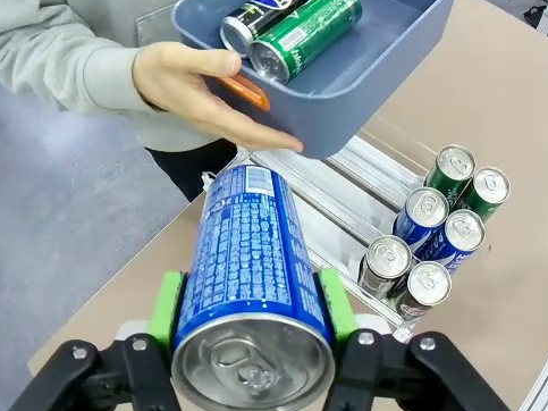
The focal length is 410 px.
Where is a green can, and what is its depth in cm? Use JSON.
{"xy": [298, 40], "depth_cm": 38.1}
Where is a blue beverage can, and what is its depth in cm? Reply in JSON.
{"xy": [424, 211], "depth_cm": 44.5}
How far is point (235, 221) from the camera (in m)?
0.148
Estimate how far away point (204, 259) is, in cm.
13.2
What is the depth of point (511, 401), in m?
0.424
